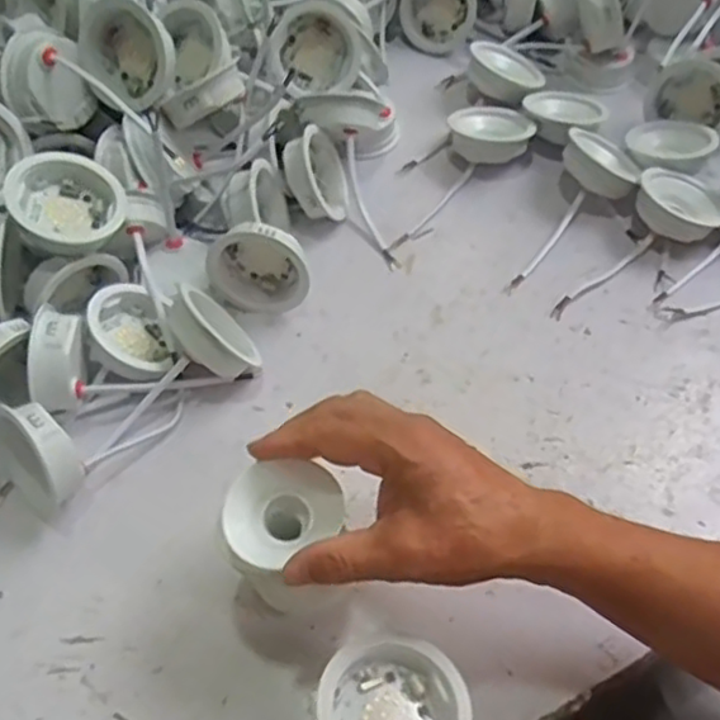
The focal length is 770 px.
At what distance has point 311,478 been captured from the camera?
0.38 m

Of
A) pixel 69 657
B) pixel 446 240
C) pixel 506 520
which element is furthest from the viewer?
pixel 446 240

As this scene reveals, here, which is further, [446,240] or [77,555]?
[446,240]

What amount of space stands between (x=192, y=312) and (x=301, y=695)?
23.7cm

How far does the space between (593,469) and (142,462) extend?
0.29 meters

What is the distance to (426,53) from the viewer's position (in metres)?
0.75

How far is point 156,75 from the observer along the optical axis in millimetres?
557

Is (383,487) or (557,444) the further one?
(557,444)

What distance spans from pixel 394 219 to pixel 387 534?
34.0cm

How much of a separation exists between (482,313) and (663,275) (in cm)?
14.3

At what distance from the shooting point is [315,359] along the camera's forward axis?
540 mm

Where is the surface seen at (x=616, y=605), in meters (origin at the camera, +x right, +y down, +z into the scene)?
(0.119, 0.114, 0.348)

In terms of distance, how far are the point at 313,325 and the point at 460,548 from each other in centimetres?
26.2

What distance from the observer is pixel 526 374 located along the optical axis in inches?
20.89

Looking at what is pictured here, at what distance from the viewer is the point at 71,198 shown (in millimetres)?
524

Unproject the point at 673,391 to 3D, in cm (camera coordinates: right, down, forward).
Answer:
(21.5, 2.2, 52.2)

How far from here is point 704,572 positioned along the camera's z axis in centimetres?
33.1

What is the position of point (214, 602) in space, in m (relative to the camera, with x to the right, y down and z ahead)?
(-0.084, 0.141, 0.440)

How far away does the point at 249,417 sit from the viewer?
0.51 meters

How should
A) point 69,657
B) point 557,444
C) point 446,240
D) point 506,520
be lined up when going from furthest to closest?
1. point 446,240
2. point 557,444
3. point 69,657
4. point 506,520

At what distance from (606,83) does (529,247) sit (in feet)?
0.70

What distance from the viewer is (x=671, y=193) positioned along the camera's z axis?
604 mm

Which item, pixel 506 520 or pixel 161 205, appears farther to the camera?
pixel 161 205
